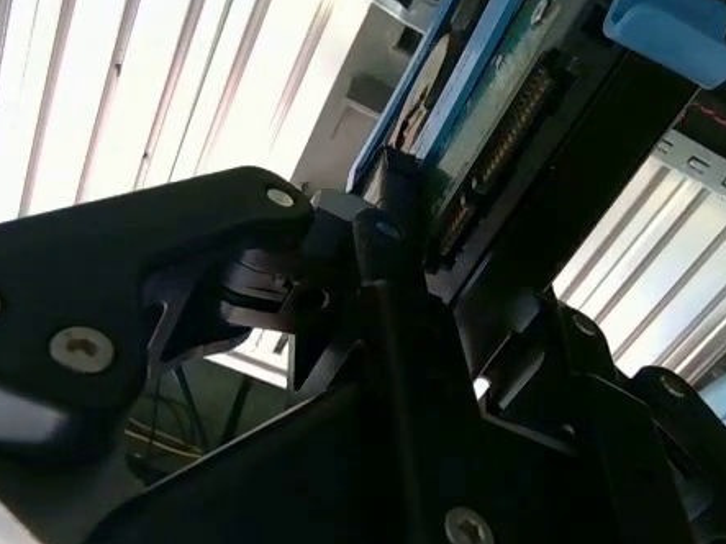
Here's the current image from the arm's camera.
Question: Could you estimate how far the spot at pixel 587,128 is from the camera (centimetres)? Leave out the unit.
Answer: 10.8

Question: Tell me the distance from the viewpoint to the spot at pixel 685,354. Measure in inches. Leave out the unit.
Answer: 22.8

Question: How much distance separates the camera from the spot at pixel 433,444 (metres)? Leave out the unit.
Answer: 0.073

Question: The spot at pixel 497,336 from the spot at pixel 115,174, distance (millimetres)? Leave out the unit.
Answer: 464

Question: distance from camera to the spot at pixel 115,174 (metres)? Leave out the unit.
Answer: 0.528

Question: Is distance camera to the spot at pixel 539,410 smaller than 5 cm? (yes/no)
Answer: no

